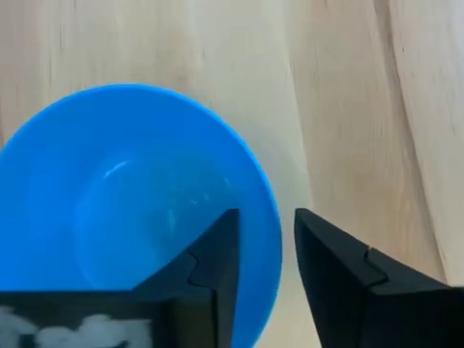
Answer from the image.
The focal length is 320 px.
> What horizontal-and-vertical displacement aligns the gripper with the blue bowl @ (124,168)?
The horizontal and vertical correction to target the blue bowl is 6.8 cm left and 0.5 cm up.
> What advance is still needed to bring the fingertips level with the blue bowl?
Moving straight along its axis, the tool tip reaches the level of the blue bowl after 4.5 cm.
